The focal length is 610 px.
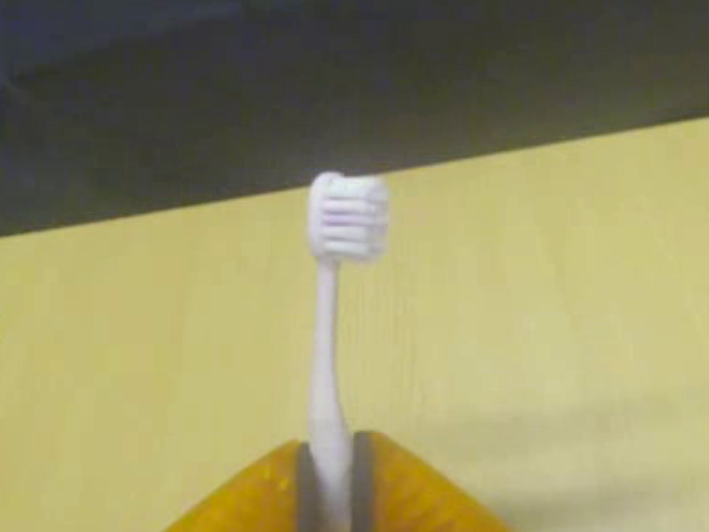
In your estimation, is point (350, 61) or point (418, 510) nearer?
point (418, 510)

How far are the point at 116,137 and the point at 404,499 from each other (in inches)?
18.28

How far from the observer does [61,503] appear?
0.35 metres

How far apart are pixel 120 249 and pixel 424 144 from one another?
29.5cm

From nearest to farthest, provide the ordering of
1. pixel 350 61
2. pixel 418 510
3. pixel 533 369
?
pixel 418 510
pixel 533 369
pixel 350 61

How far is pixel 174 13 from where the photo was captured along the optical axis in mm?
382

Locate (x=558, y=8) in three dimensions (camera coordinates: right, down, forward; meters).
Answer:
(0.149, -0.204, 0.367)

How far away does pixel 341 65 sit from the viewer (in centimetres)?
41.9

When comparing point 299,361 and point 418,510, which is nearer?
point 418,510

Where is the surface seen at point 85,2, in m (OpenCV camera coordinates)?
(-0.205, -0.221, 0.373)

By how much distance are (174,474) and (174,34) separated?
35.5 cm

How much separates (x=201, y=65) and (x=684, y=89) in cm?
39.6

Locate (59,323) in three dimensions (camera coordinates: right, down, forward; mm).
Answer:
(-254, 63, 469)

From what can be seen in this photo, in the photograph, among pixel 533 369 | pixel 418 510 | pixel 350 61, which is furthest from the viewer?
pixel 350 61

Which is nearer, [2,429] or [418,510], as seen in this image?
[418,510]

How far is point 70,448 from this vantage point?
1.239 ft

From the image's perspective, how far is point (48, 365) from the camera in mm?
438

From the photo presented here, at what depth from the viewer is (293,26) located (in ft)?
1.28

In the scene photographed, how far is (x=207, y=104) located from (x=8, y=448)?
355 millimetres

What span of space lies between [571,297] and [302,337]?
18.2 cm

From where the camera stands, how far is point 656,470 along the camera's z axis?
11.00 inches

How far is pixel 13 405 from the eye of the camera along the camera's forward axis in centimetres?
41.4

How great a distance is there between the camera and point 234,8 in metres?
0.38
